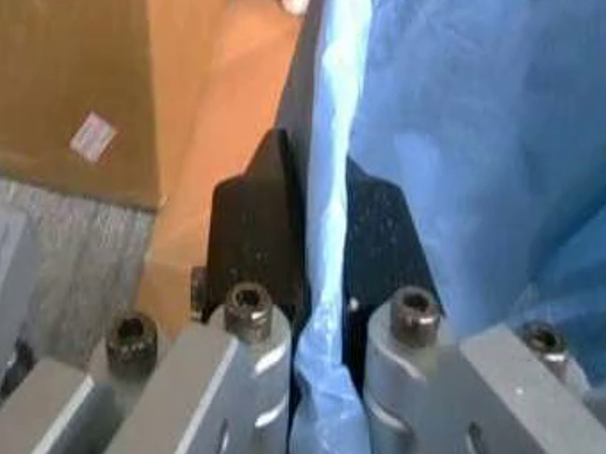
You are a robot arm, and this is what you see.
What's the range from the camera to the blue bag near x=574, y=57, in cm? 21.9 cm
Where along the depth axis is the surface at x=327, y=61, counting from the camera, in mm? 94 mm
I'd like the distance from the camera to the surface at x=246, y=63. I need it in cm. 72.2 cm
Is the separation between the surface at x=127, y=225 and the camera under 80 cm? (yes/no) yes
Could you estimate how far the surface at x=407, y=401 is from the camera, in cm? 9.1 cm
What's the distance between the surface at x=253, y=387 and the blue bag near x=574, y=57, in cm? 17.8 cm
